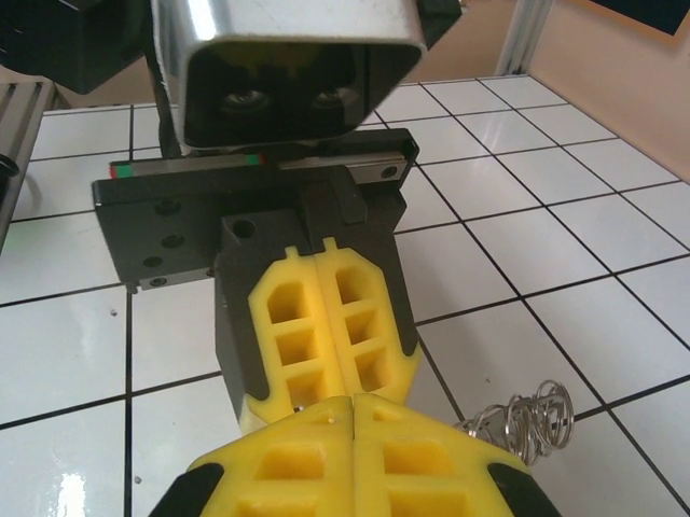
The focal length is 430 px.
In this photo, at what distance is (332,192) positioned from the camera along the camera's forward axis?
0.419 feet

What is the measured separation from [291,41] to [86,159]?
0.46 m

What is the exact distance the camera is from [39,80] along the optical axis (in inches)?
22.08

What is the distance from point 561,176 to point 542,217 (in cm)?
9.1

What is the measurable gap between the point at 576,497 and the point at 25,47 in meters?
0.34

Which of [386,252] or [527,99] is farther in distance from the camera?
[527,99]

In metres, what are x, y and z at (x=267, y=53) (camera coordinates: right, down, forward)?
(-0.013, -0.036, 0.072)

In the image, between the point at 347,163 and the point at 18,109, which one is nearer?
the point at 347,163

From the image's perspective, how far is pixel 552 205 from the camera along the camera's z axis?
0.45 metres

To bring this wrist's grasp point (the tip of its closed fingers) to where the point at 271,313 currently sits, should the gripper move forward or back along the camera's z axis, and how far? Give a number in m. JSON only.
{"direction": "forward", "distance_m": 0.022}

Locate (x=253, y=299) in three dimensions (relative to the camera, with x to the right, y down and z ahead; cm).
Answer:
(-2.3, 0.9, 10.9)

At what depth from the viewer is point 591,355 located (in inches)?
12.42

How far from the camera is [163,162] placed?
121 mm

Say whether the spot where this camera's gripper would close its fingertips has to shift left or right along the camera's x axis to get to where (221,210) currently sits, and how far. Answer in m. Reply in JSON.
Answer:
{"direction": "left", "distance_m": 0.037}

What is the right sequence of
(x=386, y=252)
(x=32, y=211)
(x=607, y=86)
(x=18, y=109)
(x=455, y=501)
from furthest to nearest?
(x=607, y=86) → (x=18, y=109) → (x=32, y=211) → (x=386, y=252) → (x=455, y=501)

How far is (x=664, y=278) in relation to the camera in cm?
37.9

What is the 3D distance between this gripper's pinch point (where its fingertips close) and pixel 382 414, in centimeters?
1.4

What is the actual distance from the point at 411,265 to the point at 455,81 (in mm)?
417

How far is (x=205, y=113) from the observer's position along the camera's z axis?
9.0cm

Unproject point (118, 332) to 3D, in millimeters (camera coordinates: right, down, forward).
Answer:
(-161, 49, 301)

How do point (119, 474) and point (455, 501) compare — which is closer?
point (455, 501)

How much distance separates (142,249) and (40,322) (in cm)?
24.5

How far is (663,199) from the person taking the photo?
1.529 feet

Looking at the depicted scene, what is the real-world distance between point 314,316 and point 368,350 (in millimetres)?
18

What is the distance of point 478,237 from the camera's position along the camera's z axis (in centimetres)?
40.1

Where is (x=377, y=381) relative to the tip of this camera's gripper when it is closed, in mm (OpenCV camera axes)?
(7, 0, 28)

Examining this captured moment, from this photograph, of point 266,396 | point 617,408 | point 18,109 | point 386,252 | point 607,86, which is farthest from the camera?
point 607,86
